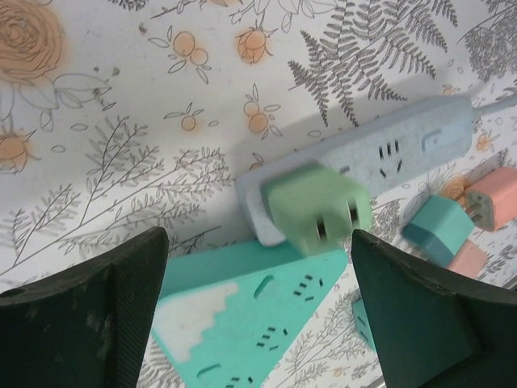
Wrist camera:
Would cropping away the left half of this picture keep the power strip at (388, 153) in view? Answer: yes
To retreat from the power strip at (388, 153), should a gripper at the image's centre head right or left in the picture? Answer: left
